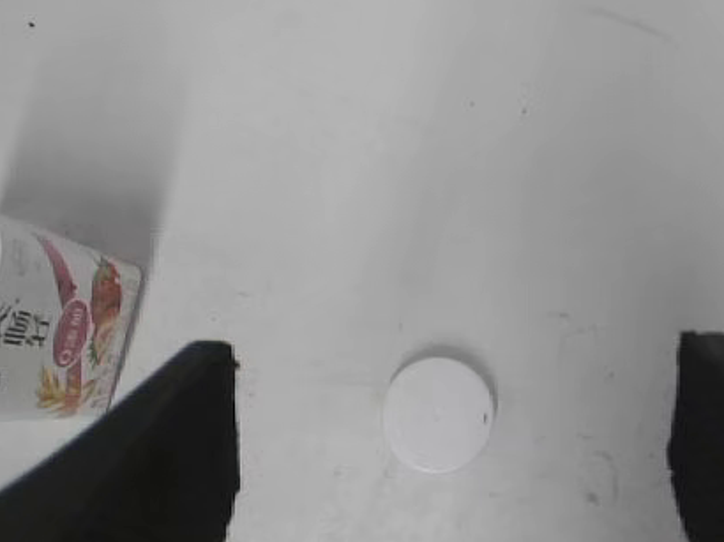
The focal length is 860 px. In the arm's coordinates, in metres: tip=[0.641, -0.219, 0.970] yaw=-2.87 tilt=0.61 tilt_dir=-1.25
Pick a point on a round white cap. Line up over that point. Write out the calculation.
Round white cap: pixel (438, 410)
Spot straight below the gripper: (465, 387)
Gap right in the picture ~ -0.009 m
Gap up in the picture ~ -0.008 m
Picture right, in the arm's axes = (cos(yaw), sin(yaw)) = (cos(-2.87), sin(-2.87)) = (-0.963, -0.268)
Picture up, in the arm's axes = (-sin(yaw), cos(yaw)) = (0.268, -0.963)
Move = gap right * picture right + gap up * picture up = -0.009 * (-0.963, -0.268) + (-0.008) * (0.268, -0.963) = (0.007, 0.010) m
Goal = tip + move = (0.641, -0.219) + (0.007, 0.010) = (0.648, -0.209) m
Distance to move = sqrt(0.007**2 + 0.010**2) = 0.012 m
Lined up before the move (within 0.02 m)? 0.012 < 0.02, so yes
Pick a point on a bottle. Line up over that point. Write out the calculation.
Bottle: pixel (15, 313)
Spot straight below the gripper: (465, 387)
Gap right in the picture ~ -0.118 m
Gap up in the picture ~ 0.021 m
Picture right, in the arm's axes = (cos(yaw), sin(yaw)) = (cos(-2.87), sin(-2.87)) = (-0.963, -0.268)
Picture up, in the arm's axes = (-sin(yaw), cos(yaw)) = (0.268, -0.963)
Move = gap right * picture right + gap up * picture up = -0.118 * (-0.963, -0.268) + 0.021 * (0.268, -0.963) = (0.119, 0.011) m
Goal = tip + move = (0.641, -0.219) + (0.119, 0.011) = (0.760, -0.208) m
Distance to move = sqrt(0.119**2 + 0.011**2) = 0.120 m
Lined up before the move (within 0.02 m)? 0.120 >= 0.02, so no
